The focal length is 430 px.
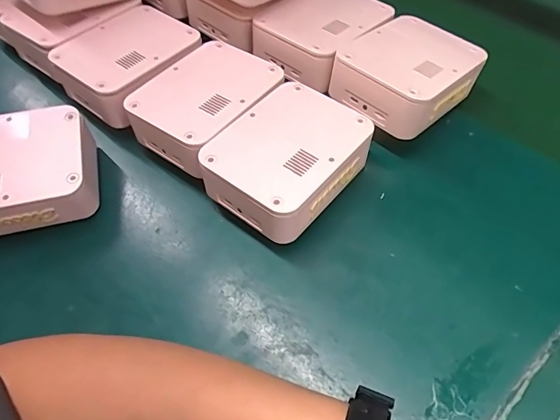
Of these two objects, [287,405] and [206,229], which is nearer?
[287,405]

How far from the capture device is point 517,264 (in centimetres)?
33.9

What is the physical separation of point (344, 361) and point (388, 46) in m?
0.278

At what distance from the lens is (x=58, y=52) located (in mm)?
412

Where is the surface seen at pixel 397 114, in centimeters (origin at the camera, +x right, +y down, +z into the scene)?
(9.9, -8.0, 36.4)

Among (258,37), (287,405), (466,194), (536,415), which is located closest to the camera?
(287,405)

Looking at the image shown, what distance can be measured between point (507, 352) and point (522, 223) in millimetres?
110

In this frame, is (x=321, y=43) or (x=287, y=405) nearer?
(x=287, y=405)

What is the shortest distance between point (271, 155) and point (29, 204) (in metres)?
0.202

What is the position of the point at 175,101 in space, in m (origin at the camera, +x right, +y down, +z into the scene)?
(-0.091, -0.094, 0.376)

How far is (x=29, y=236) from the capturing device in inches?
15.35

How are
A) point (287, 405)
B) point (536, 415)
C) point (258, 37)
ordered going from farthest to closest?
point (258, 37) → point (536, 415) → point (287, 405)

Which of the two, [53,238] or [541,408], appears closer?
[541,408]

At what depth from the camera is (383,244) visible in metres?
0.357

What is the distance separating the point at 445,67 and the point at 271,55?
163 mm

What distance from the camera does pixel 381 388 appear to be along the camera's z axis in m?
0.302

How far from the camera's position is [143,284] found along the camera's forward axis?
14.15 inches

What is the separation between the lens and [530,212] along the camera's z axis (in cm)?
36.2

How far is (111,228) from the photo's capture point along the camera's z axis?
394 millimetres

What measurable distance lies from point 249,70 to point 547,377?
1.109 feet

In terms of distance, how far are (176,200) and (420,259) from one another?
218 millimetres

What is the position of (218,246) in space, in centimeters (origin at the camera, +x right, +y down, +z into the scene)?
(-5.2, 3.1, 36.8)

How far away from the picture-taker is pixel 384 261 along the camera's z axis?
1.150ft
